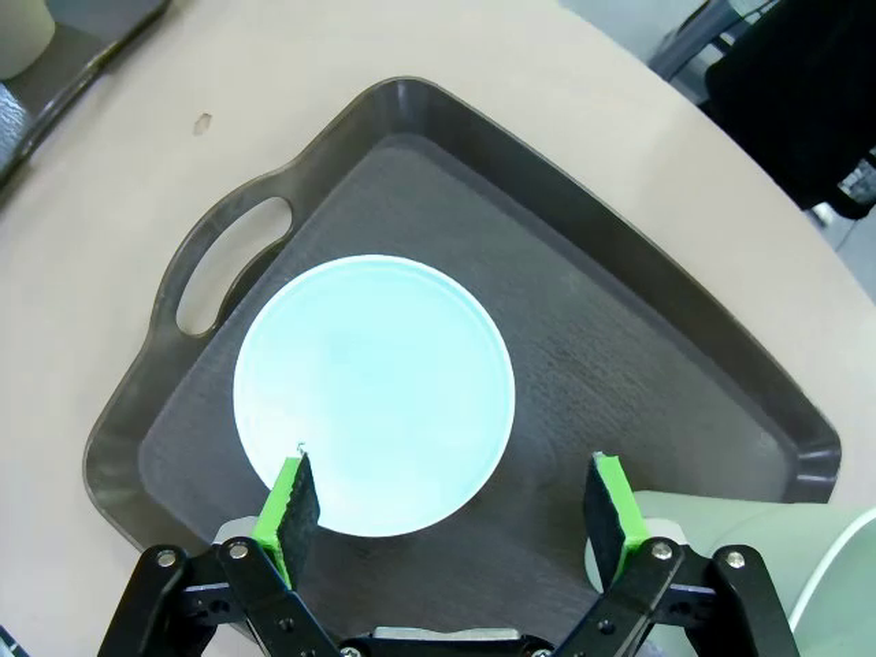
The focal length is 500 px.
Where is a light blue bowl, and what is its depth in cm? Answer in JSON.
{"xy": [372, 370], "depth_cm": 19.4}
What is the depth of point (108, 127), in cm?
25.0
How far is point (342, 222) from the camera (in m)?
0.26
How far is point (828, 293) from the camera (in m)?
0.31
